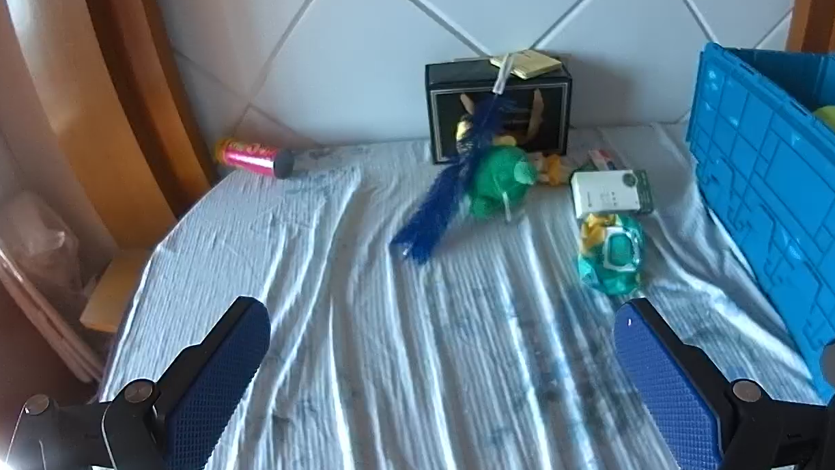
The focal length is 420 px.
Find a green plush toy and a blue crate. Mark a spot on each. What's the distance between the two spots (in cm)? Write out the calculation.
Green plush toy: pixel (506, 175), depth ≈ 69.8 cm
Blue crate: pixel (801, 212), depth ≈ 39.4 cm
Offset in the image plane ≈ 35.8 cm
Depth offset = 69.8 - 39.4 = 30.4 cm
Distance = sqrt(offset in the image plane^2 + depth offset^2) = sqrt(35.8^2 + 30.4^2) = 47.0 cm
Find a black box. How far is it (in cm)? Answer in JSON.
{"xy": [449, 82], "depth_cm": 77.5}
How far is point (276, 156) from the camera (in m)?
0.85
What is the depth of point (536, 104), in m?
0.78
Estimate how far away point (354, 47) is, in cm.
84.5
